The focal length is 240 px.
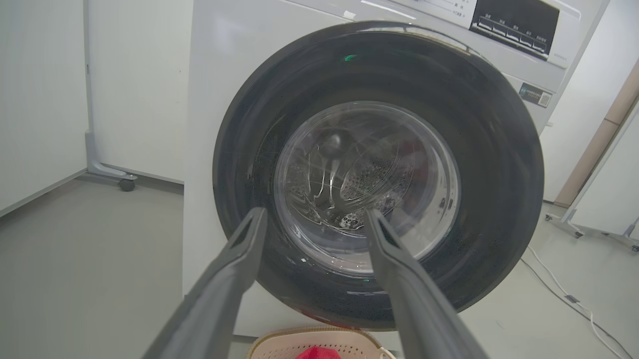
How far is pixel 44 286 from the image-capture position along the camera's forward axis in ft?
1.845
